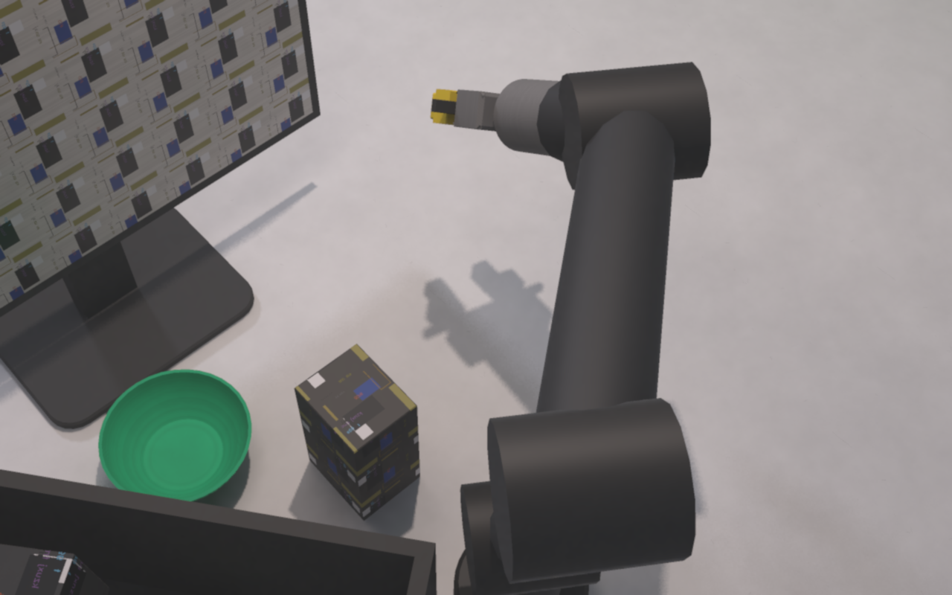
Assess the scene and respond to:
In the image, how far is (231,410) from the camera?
1.065 m

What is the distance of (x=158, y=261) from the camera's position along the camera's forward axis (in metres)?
1.170

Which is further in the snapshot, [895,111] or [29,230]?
[895,111]

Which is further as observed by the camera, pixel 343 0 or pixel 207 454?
pixel 343 0

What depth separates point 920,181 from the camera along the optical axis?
4.131 ft

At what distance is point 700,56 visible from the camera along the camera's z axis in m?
1.354

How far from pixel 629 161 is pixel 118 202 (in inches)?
19.21

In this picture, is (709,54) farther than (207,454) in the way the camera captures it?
Yes

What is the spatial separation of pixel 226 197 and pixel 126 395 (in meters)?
0.263

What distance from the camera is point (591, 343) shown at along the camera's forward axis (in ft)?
2.138

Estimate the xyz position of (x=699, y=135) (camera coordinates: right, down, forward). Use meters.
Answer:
(0.153, -0.111, 0.825)

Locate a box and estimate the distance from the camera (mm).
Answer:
(360, 431), 937 mm

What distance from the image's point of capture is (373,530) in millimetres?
1030

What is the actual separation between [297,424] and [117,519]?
0.235 meters

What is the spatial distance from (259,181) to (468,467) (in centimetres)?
38.8

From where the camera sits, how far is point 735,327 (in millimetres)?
1153

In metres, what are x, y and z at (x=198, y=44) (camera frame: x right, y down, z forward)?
(-0.228, -0.207, 0.987)

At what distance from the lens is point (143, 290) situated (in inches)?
45.32
